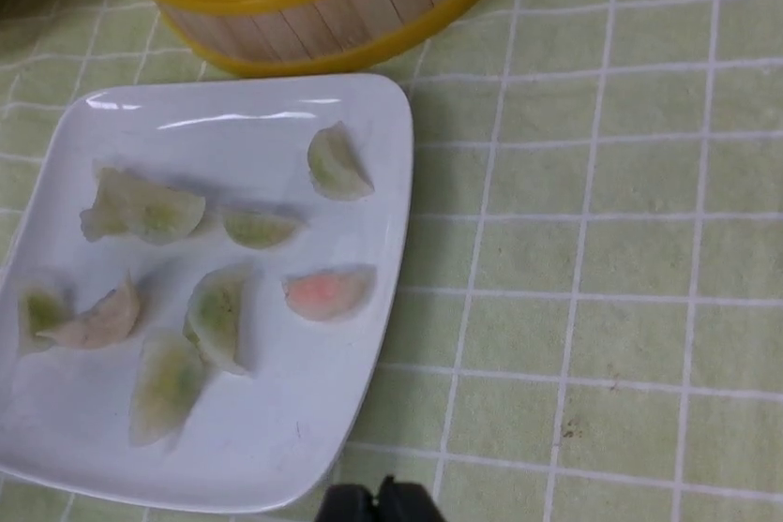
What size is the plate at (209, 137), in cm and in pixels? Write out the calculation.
True span ≈ 23.9 cm
Edges: (131, 503), (250, 80)
Apparent span = √((250 - 131)² + (503 - 80)²) = 439 px
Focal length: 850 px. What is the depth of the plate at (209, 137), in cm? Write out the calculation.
Distance from the camera = focal length · true span / apparent span = 850 · 23.9 / 439 = 46.3 cm
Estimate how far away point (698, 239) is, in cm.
36.6
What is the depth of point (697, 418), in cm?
33.7
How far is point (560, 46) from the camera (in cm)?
43.1
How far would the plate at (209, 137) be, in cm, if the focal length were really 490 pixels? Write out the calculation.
Distance from the camera = focal length · true span / apparent span = 490 · 23.9 / 439 = 26.7 cm
